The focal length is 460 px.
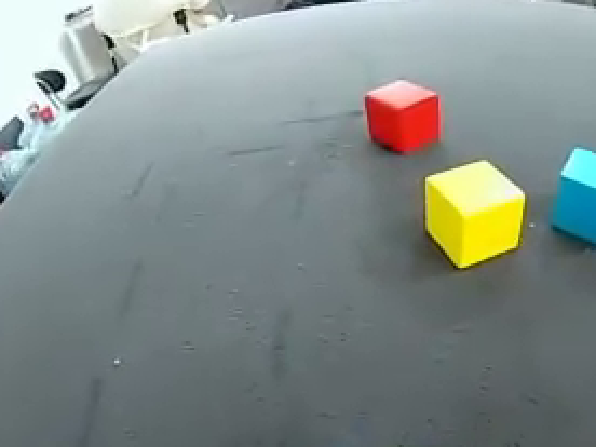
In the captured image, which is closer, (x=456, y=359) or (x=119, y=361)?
(x=456, y=359)

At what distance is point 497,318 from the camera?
160 millimetres

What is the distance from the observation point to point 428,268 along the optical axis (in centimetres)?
18.6

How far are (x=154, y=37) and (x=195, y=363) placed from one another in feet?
6.202

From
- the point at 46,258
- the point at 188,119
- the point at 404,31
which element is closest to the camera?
the point at 46,258

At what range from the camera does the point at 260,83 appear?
0.390m

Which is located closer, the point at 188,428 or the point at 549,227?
the point at 188,428

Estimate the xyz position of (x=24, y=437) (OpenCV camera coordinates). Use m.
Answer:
(-0.132, 0.086, 0.167)

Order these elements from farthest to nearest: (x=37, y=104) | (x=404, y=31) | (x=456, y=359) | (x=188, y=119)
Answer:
(x=37, y=104)
(x=404, y=31)
(x=188, y=119)
(x=456, y=359)

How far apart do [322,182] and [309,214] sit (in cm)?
2.8

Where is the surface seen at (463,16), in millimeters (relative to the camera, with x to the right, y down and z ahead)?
(174, -253, 468)

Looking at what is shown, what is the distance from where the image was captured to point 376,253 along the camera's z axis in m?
0.200

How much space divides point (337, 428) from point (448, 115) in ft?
0.721

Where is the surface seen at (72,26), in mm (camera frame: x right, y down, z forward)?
(-1318, -1225, 2256)

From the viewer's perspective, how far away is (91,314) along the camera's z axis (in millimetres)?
215

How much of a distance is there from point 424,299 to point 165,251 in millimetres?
137

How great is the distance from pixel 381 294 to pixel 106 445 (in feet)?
0.420

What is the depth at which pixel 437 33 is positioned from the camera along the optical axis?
1.396ft

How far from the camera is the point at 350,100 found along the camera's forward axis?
1.069ft

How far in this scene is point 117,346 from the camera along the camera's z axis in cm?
19.3

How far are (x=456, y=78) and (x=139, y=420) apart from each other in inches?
12.36

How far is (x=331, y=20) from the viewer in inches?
20.27
